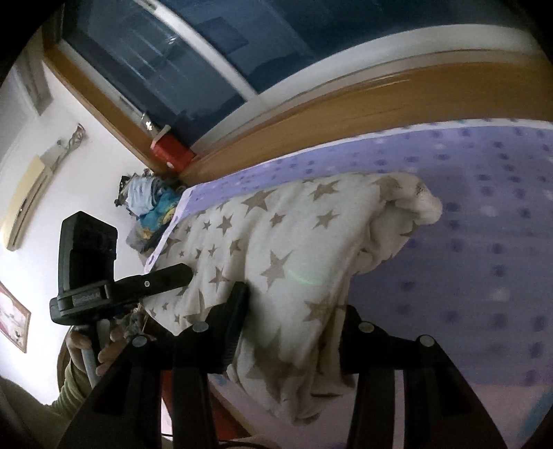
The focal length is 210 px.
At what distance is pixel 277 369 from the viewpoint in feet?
0.273

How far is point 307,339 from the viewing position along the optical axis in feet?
0.264

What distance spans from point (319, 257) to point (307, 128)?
0.295 meters

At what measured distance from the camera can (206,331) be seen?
7.3 cm

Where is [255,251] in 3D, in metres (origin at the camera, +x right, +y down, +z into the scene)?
(-0.015, 0.011, 0.121)

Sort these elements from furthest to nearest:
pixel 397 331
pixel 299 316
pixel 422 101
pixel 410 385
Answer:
pixel 422 101, pixel 397 331, pixel 299 316, pixel 410 385

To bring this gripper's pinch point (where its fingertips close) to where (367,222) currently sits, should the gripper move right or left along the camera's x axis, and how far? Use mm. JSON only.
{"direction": "right", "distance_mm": 38}

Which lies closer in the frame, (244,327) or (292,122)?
(244,327)

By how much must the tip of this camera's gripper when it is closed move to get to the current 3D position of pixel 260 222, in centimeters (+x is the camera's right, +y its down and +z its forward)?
(-1.4, -4.3, 0.3)

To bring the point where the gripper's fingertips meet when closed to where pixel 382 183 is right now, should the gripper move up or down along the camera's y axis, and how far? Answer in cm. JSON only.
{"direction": "up", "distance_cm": 6.0}

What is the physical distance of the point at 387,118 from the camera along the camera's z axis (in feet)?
0.794

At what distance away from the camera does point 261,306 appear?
102 millimetres

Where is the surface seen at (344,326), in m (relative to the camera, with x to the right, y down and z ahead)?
(0.026, 0.039, 0.079)

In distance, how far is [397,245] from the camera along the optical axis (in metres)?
0.100

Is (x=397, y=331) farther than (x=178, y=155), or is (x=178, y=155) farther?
(x=178, y=155)

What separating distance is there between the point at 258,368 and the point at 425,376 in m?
0.074

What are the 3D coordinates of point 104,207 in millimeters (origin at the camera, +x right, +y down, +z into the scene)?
(-1489, -212, 1321)

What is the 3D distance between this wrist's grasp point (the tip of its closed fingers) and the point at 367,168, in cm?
19.7

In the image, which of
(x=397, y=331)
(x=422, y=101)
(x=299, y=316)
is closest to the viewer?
(x=299, y=316)

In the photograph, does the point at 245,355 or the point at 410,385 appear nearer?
the point at 410,385

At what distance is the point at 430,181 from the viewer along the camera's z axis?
17.4 cm

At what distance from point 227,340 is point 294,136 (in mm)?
350

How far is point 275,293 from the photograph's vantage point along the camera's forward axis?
10.0cm

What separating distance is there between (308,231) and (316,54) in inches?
14.85

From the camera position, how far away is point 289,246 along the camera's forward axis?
10.7 centimetres

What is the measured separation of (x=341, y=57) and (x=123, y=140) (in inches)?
41.73

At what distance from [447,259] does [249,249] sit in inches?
6.18
